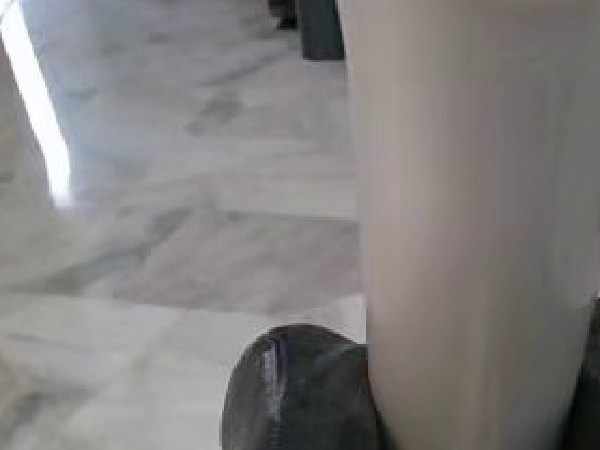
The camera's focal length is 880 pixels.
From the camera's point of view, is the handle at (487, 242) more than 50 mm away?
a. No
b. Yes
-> b.
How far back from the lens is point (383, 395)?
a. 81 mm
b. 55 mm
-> a.
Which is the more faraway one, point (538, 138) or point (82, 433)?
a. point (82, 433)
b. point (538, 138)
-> a.
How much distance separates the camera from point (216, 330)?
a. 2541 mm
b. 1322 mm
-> b.
